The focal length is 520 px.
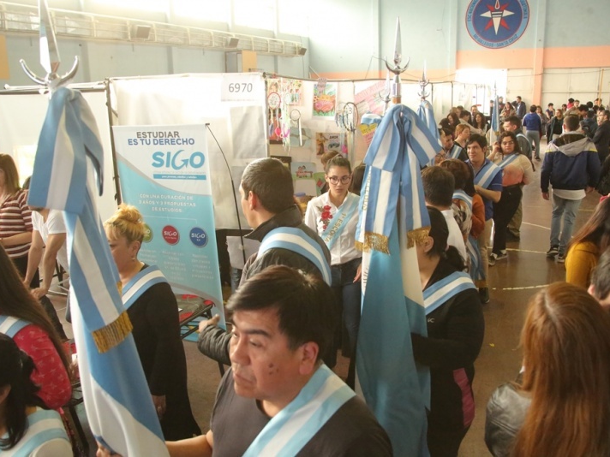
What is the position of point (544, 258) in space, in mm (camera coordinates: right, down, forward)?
(2885, 366, 6250)

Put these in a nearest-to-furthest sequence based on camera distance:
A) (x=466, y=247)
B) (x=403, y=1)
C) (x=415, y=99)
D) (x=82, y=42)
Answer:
(x=466, y=247), (x=415, y=99), (x=82, y=42), (x=403, y=1)

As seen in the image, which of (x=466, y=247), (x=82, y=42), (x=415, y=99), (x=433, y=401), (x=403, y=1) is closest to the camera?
(x=433, y=401)

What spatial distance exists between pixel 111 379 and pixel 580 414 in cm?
120

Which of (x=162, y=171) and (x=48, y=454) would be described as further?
(x=162, y=171)

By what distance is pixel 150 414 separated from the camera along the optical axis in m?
1.55

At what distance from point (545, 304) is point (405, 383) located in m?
0.90

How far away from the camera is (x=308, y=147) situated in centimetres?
548

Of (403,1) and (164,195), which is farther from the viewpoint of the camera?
(403,1)

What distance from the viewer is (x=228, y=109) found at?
443cm

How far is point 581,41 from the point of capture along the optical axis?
17312mm

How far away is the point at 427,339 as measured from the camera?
205 centimetres

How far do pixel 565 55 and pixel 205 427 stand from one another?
18585mm

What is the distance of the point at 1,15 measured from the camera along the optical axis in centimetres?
913

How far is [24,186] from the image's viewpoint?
4582 millimetres

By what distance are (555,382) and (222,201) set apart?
3755 mm

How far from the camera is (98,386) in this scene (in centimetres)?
147

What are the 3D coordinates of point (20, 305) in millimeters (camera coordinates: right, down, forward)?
(-1110, 300, 2027)

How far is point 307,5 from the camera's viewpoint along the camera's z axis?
2009cm

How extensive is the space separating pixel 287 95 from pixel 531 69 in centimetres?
1591

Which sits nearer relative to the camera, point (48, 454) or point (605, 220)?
point (48, 454)

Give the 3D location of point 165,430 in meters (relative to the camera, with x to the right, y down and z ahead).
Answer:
(-0.66, 0.95, 2.44)

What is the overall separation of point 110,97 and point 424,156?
3343 millimetres
